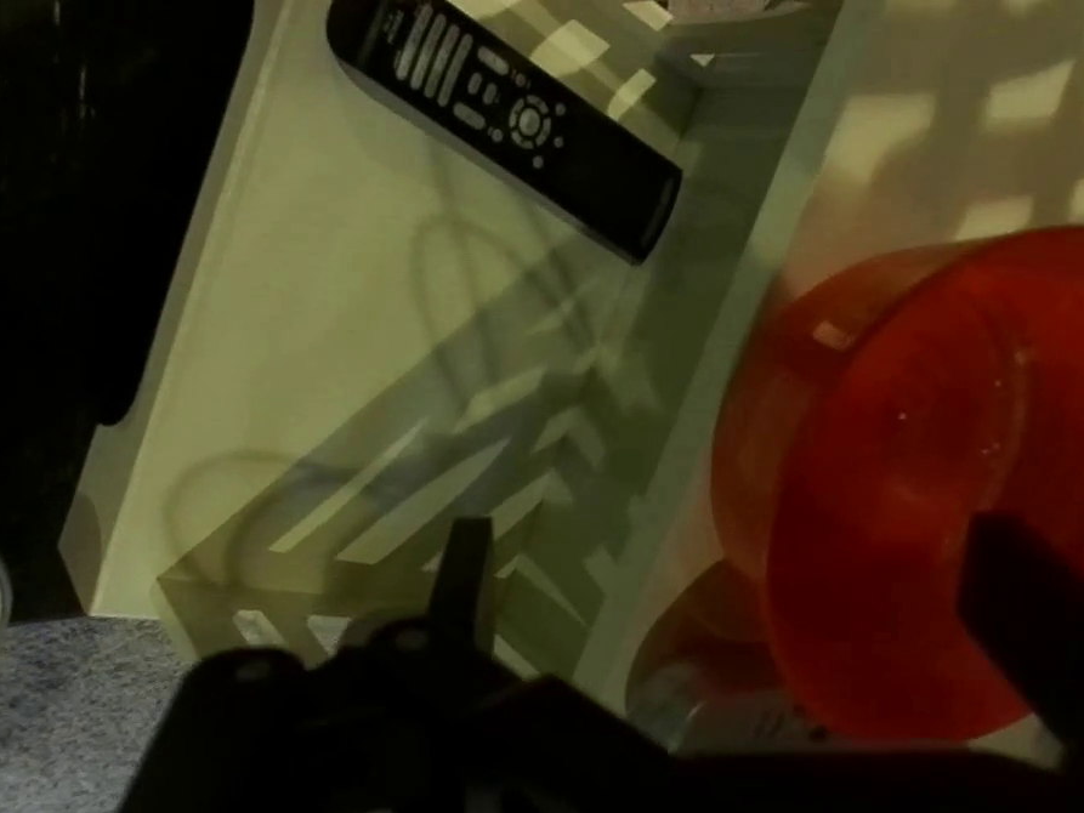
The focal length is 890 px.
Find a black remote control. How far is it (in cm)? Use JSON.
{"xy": [511, 126], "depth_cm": 46.5}
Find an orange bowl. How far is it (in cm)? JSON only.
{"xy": [951, 449], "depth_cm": 24.2}
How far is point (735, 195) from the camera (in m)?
0.531
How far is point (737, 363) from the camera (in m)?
0.214
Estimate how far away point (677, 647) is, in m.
0.223
